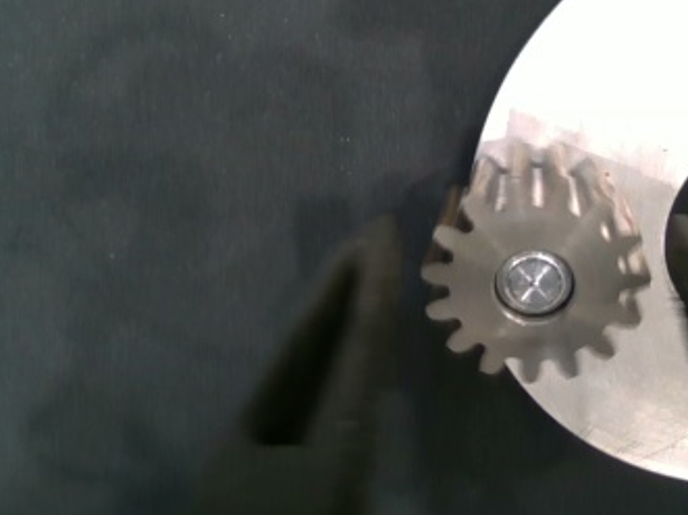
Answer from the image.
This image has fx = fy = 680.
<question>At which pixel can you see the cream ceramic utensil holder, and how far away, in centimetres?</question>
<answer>not in this picture</answer>
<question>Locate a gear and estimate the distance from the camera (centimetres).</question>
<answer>(x=537, y=283), 11.5 cm</answer>
